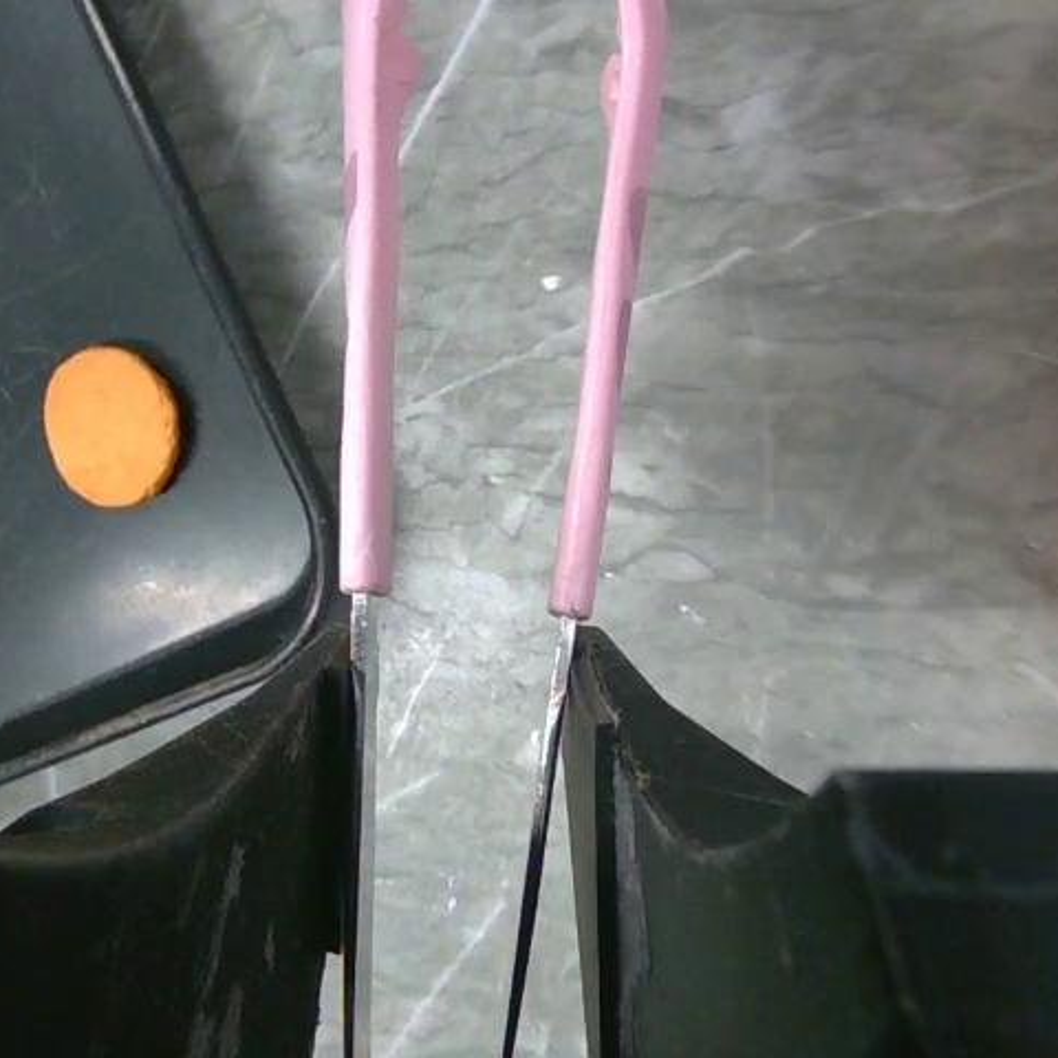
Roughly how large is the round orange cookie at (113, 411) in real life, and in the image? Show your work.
Physical span ≈ 4.3 cm
Edge pixels: (113, 347), (113, 505)
Apparent span = 505 - 347 = 158 px
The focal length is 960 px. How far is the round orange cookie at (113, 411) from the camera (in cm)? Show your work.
Depth = focal length × physical span / apparent span = 960 × 4.3 / 158 = 26.1 cm
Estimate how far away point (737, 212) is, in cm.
21.8
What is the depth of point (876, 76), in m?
0.206
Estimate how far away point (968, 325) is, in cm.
21.0
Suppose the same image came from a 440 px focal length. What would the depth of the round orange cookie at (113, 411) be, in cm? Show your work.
Depth = focal length × physical span / apparent span = 440 × 4.3 / 158 = 12.0 cm
